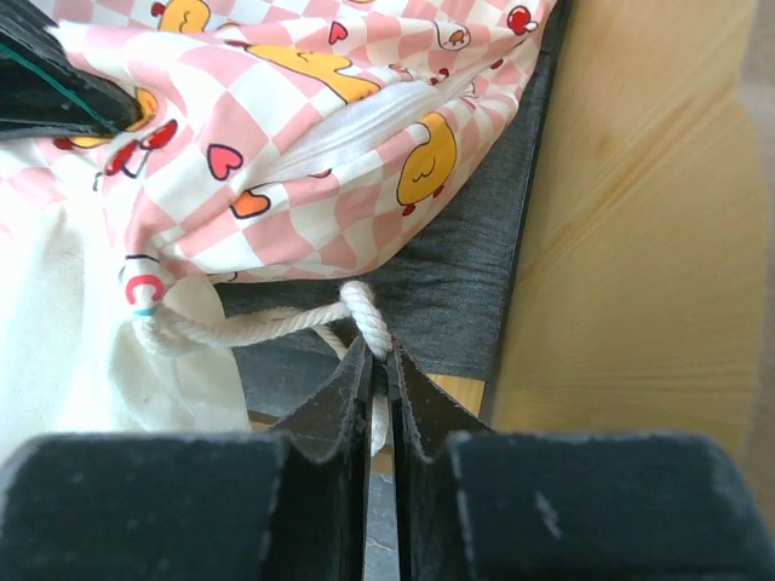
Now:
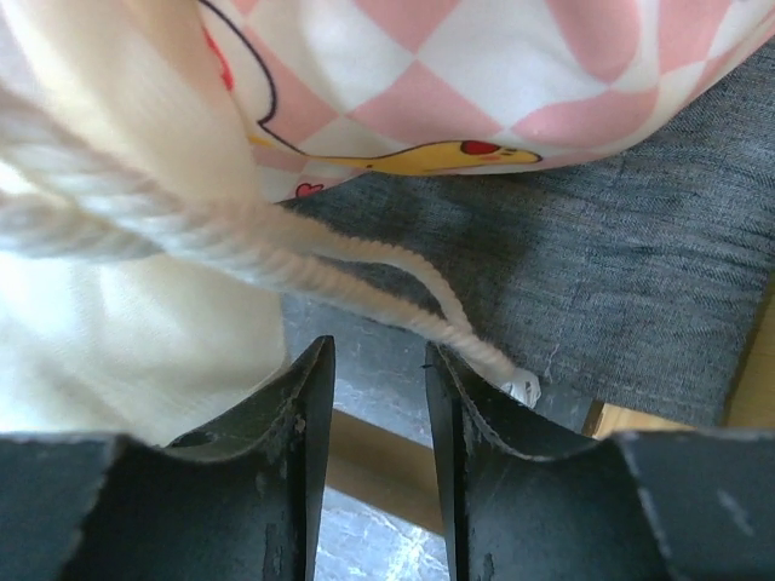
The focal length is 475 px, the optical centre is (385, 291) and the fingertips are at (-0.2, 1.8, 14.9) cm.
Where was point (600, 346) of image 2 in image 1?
[420, 341]
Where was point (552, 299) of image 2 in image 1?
[393, 318]
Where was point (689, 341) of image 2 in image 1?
[467, 330]
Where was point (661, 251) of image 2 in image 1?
[445, 280]
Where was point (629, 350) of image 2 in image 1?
[435, 340]
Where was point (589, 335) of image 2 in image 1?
[414, 335]
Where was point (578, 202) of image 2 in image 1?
[398, 258]
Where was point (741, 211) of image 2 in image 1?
[483, 253]
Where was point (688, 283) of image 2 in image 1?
[462, 297]
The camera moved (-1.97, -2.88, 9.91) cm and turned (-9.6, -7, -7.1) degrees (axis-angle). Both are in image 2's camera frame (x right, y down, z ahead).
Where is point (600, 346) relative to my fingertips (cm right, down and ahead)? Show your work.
In image 1: (420, 341)
Lens distortion: small
Without the rotation = (420, 341) rotated by (9.6, 7, 7.1) degrees = (477, 269)
Shift in x = 477 − 600 = -123 px
Pixels from centre = 477 − 385 = 92 px
Depth = (focal length × move right − pixels from centre × move ahead) ÷ shift = (475 × (-1.97) − 92 × 9.91) ÷ (-123) = (-935.75 − 911.72) ÷ (-123) = -1847.47 ÷ (-123) = 15.0 cm
Right of the camera = (x − centre x) × depth ÷ focal length = (600 − 385) × 15.0 ÷ 475 = 6.8 cm
Down from the camera = (y − centre y) × depth ÷ focal length = (346 − 291) × 15.0 ÷ 475 = 1.7 cm
Offset = (right, down, depth) − fingertips = (6.8, 1.7, 15.0) − (-0.2, 1.8, 14.9) = (7.0, -0.1, 0.1) cm
Would closing now pinch that exact spot? no
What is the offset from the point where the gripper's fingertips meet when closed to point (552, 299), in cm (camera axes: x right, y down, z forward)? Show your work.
In image 1: (393, 318)
Lens distortion: small
Without the rotation = (393, 318) rotated by (9.6, 7, 7.1) degrees = (453, 243)
Shift in x = 453 − 552 = -99 px
Pixels from centre = 453 − 385 = 68 px
Depth = (focal length × move right − pixels from centre × move ahead) ÷ shift = (475 × (-1.97) − 68 × 9.91) ÷ (-99) = (-935.75 − 673.88) ÷ (-99) = -1609.63 ÷ (-99) = 16.3 cm
Right of the camera = (x − centre x) × depth ÷ focal length = (552 − 385) × 16.3 ÷ 475 = 5.7 cm
Down from the camera = (y − centre y) × depth ÷ focal length = (299 − 291) × 16.3 ÷ 475 = 0.3 cm
Offset = (right, down, depth) − fingertips = (5.7, 0.3, 16.3) − (-0.2, 1.8, 14.9) = (5.9, -1.5, 1.4) cm
Would closing now pinch that exact spot? no
